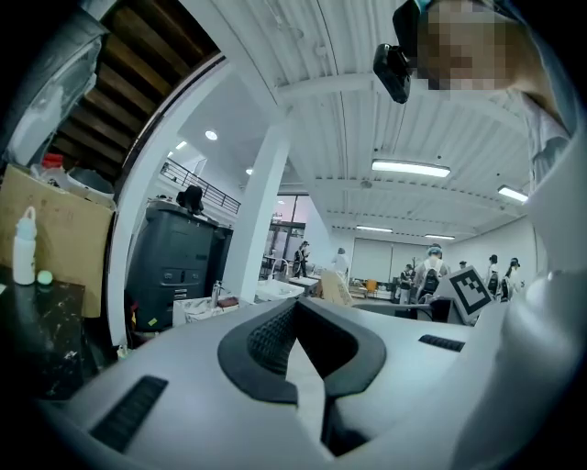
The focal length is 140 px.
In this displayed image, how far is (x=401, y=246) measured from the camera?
5120 millimetres

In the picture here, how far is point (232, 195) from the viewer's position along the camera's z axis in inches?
284.15

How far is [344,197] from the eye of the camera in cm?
353.8

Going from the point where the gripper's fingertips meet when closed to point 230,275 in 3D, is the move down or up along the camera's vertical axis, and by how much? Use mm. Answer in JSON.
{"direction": "down", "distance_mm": 318}

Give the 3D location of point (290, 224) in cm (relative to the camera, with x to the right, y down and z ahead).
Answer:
(-22.9, -42.0, 694.8)

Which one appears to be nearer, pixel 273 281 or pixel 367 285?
pixel 273 281

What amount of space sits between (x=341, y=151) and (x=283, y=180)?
5510 millimetres

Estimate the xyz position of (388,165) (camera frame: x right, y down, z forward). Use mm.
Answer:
(1296, -930, 1596)

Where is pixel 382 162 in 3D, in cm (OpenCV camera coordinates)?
(119.7, -95.1, 158.2)

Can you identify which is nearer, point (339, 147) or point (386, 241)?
point (339, 147)

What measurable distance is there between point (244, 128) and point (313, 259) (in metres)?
6.015

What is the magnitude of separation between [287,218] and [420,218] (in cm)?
568.2

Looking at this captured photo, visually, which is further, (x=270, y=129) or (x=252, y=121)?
(x=252, y=121)

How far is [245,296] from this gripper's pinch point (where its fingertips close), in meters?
1.161

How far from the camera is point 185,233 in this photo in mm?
852

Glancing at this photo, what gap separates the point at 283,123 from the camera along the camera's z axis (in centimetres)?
139.4

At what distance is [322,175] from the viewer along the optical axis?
279.5 centimetres

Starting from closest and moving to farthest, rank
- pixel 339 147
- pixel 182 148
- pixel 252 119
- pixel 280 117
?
pixel 280 117 → pixel 339 147 → pixel 252 119 → pixel 182 148

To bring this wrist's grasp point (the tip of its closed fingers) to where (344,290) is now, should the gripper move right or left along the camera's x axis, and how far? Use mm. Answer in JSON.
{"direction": "right", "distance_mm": 73}

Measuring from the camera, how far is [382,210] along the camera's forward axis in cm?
374.3

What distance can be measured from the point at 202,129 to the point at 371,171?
6.218 metres

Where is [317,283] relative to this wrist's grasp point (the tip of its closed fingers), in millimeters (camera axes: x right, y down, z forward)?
(485, 1033, 2742)

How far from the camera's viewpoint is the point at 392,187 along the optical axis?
2.377m

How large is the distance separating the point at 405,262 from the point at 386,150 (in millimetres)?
5239

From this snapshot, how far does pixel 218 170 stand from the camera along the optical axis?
20.610 feet

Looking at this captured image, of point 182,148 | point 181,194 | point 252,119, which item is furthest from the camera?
point 182,148

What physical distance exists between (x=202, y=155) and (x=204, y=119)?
1.949 meters
